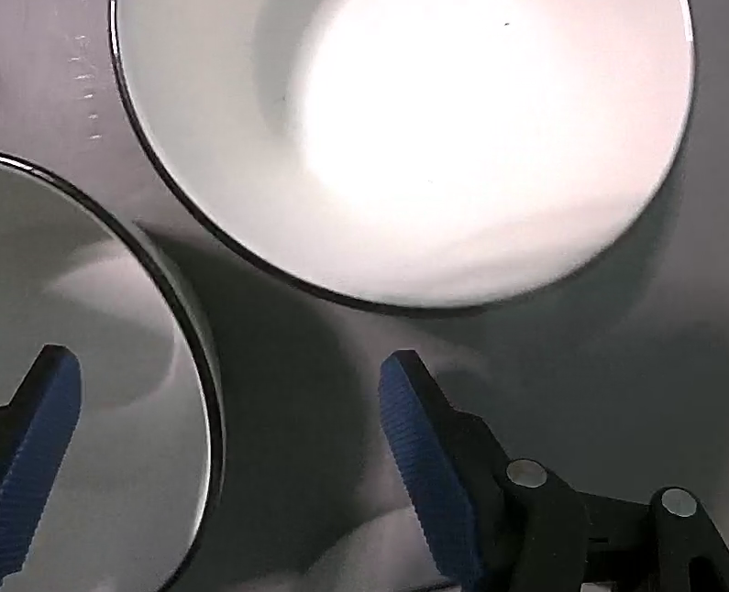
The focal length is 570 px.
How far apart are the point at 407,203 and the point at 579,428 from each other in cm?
8.6

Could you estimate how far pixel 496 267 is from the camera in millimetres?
95

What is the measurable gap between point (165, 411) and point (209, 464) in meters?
0.061

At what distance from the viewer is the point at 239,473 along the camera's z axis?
0.507 feet

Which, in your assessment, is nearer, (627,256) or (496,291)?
(496,291)

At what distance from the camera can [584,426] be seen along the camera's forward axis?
158 millimetres

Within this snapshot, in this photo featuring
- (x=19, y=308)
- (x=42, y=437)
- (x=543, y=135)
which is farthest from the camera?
(x=19, y=308)

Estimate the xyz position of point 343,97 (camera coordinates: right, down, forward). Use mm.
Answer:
(-4, -49, 136)

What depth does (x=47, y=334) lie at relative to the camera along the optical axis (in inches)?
5.68

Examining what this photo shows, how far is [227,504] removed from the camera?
15.6 centimetres

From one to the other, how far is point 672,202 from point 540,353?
0.195ft

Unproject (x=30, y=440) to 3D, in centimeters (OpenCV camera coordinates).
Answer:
(-5.2, 2.5, 7.7)

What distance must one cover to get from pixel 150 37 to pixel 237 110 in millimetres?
32

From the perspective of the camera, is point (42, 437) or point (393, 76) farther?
point (393, 76)

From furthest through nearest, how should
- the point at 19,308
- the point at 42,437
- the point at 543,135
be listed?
the point at 19,308
the point at 543,135
the point at 42,437

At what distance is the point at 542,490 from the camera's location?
8.1 cm

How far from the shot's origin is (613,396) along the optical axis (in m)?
0.157

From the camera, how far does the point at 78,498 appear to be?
145mm

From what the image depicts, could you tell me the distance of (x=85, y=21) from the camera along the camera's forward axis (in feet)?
0.428

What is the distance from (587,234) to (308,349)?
0.082 m

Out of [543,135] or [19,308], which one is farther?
[19,308]

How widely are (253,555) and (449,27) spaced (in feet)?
0.524

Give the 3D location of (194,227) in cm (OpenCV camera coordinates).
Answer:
(-4.4, -1.8, 14.2)
